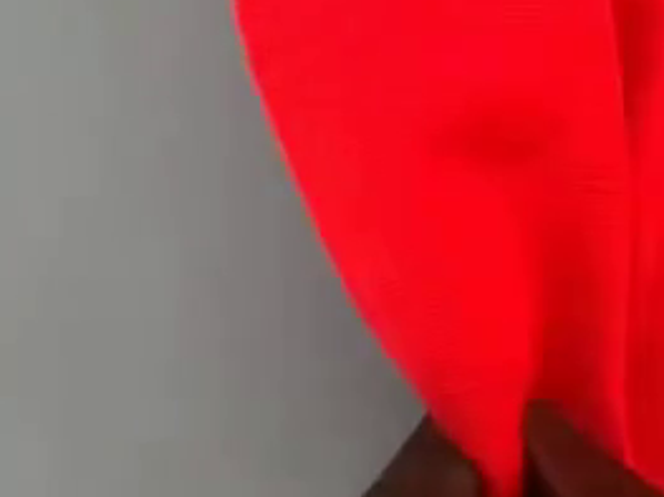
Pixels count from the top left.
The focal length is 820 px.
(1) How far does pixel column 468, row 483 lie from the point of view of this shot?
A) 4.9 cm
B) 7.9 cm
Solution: B
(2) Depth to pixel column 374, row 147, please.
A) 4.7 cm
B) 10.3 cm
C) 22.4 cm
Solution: B
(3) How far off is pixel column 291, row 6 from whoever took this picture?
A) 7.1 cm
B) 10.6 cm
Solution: B
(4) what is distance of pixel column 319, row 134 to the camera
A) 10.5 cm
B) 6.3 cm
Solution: A
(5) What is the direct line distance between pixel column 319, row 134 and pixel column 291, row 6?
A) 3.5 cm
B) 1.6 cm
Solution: B
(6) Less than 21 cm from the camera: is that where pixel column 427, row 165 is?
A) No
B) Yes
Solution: B
